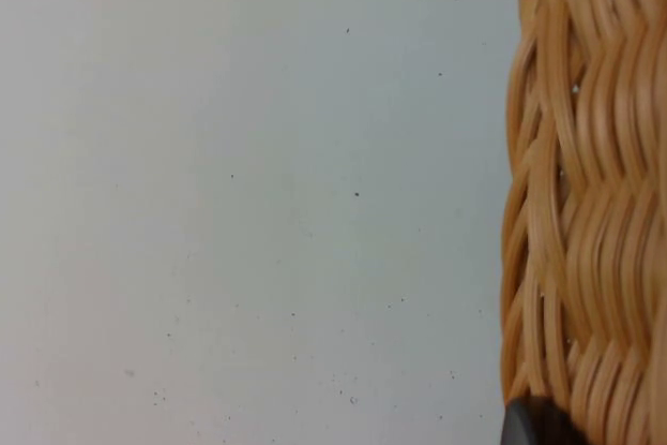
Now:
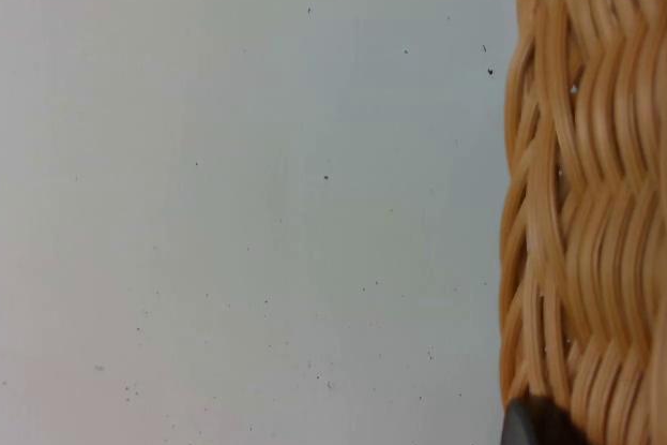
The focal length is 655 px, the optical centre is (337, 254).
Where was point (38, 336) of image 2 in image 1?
[70, 339]
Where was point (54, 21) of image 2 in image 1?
[98, 35]
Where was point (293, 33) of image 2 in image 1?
[327, 53]
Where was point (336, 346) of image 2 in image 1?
[358, 361]
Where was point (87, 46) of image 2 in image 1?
[129, 60]
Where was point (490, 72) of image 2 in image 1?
hidden
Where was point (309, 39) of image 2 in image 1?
[342, 59]
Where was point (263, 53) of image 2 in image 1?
[297, 71]
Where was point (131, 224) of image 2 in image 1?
[164, 233]
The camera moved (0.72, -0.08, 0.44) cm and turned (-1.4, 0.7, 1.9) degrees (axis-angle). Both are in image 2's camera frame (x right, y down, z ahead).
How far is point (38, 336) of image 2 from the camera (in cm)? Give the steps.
In image 1: (70, 339)
Lens distortion: small
Without the rotation = (70, 339) rotated by (1.4, -0.7, -1.9) degrees = (64, 332)
Parallax in x = 64 − 38 = 26 px
Pixels from centre = 64 − 337 = -273 px
Depth = (focal length × move right − pixels from centre × move ahead) / parallax = (655 × 0.72 − (-273) × 0.44) / 26 = (471.6 − (-120.12)) / 26 = 591.72 / 26 = 22.8 cm
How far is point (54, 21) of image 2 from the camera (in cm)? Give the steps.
In image 1: (98, 35)
Lens distortion: small
Without the rotation = (98, 35) rotated by (1.4, -0.7, -1.9) degrees = (79, 24)
Parallax in x = 79 − 54 = 25 px
Pixels from centre = 79 − 337 = -258 px
Depth = (focal length × move right − pixels from centre × move ahead) / parallax = (655 × 0.72 − (-258) × 0.44) / 25 = (471.6 − (-113.52)) / 25 = 585.12 / 25 = 23.4 cm
